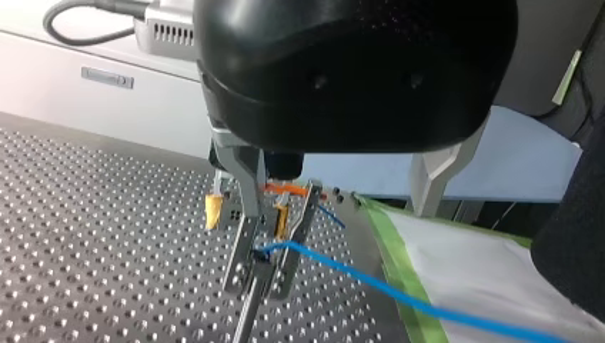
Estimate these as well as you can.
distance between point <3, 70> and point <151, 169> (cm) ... 70.0
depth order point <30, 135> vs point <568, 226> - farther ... point <568, 226>
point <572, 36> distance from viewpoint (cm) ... 101.8
